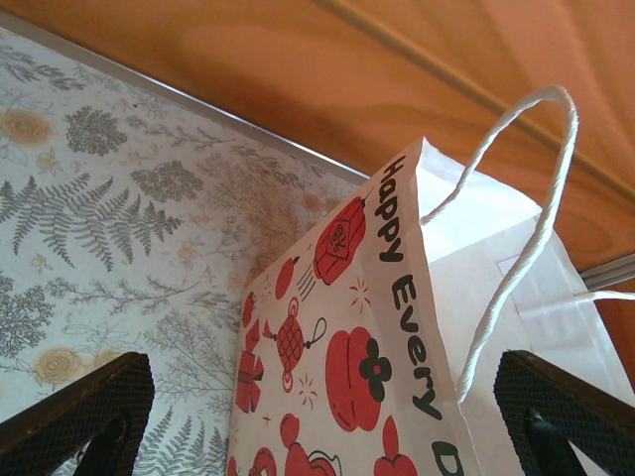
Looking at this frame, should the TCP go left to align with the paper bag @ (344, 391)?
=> Nope.
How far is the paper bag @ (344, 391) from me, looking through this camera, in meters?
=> 0.213
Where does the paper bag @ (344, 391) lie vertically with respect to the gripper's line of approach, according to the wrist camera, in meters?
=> 0.099 down
